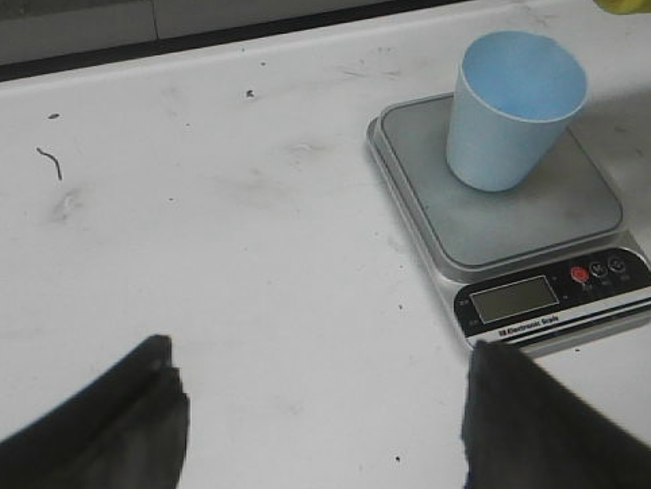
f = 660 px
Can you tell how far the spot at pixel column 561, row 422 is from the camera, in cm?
approximately 8.8 centimeters
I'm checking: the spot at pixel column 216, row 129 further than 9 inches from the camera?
yes
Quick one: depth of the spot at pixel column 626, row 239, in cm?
approximately 45.2 centimeters
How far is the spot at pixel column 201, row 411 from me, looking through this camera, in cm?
approximately 38.8 centimeters
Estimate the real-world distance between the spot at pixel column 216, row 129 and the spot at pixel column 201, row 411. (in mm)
approximately 218 millimeters
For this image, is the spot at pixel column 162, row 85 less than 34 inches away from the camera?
yes
